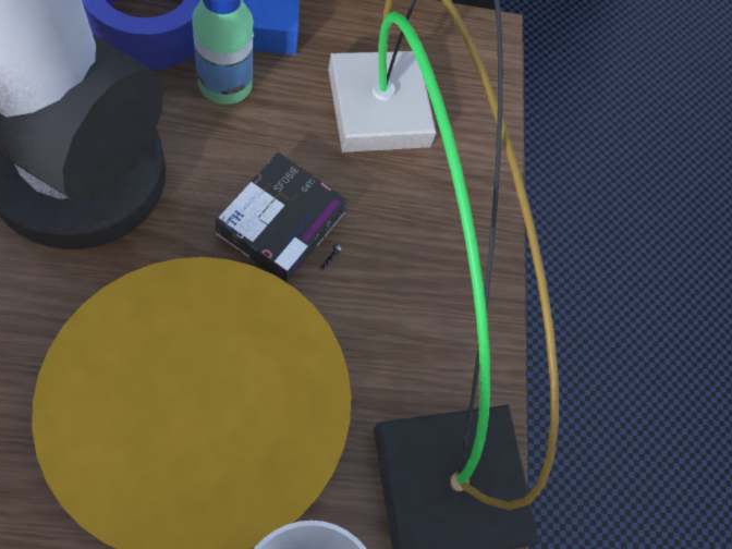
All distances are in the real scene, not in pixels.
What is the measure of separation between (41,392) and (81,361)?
0.115 ft

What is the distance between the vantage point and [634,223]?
5.496 feet

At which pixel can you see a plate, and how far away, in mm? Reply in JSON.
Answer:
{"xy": [191, 407], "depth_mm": 599}

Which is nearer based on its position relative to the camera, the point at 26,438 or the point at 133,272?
the point at 26,438

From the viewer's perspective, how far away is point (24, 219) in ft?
1.988

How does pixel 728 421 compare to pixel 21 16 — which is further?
pixel 728 421

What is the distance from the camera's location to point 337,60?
71.2cm

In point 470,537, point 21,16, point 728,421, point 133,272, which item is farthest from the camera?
point 728,421

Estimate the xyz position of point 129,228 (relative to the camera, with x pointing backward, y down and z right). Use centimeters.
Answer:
(-64.0, -3.7, -19.1)

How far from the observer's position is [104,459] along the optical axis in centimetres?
57.3

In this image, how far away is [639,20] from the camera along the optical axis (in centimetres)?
190.4

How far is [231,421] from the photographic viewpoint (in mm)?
600

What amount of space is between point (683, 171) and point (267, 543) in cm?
153.5

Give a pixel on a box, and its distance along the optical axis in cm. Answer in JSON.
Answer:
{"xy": [280, 217], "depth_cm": 64.6}

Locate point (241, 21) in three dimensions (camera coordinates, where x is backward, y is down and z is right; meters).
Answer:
(-0.630, -0.203, -0.100)

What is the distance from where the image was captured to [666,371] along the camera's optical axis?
5.089 ft

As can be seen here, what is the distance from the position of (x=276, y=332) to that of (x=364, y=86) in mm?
240

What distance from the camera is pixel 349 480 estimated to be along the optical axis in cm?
59.8

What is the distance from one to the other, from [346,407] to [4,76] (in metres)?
0.322
